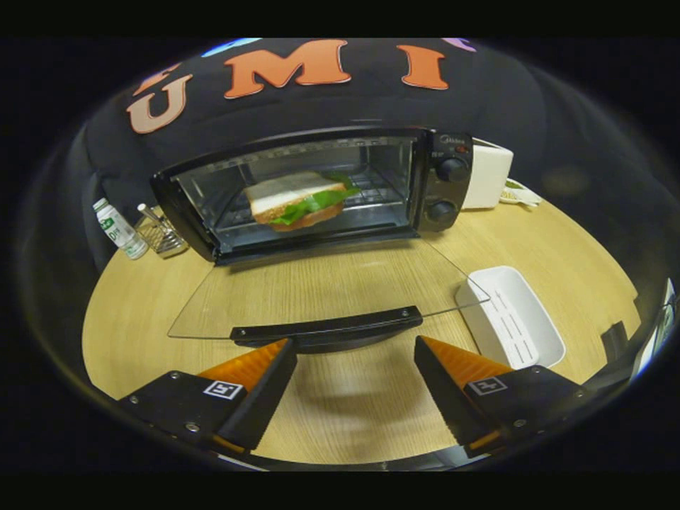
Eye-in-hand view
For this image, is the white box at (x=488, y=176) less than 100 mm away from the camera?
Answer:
No.
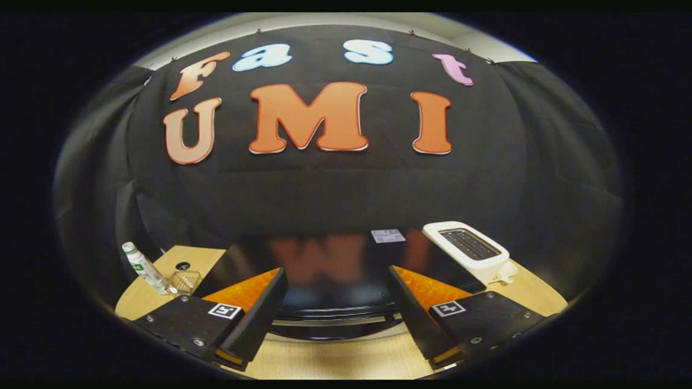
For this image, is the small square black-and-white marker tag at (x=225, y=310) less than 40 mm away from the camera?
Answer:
No.
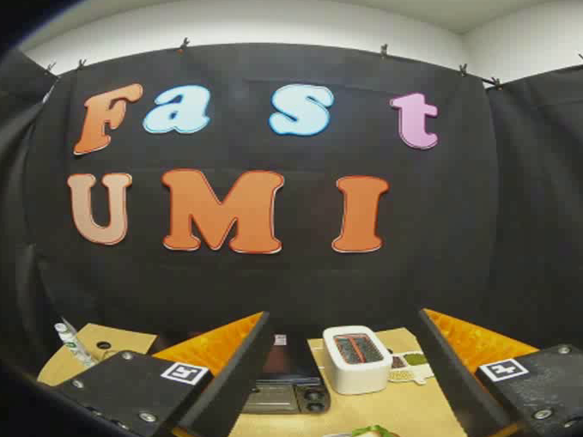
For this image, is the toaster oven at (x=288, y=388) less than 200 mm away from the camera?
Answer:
No.
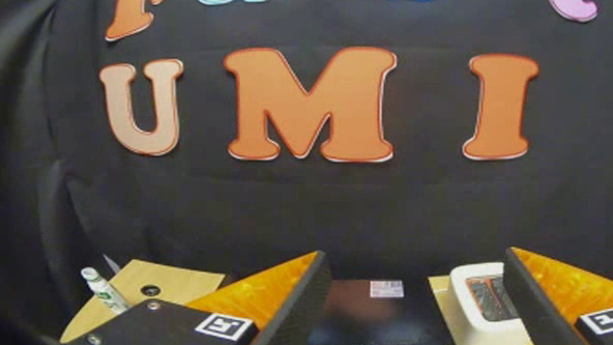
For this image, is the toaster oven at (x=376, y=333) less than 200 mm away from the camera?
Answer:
No.
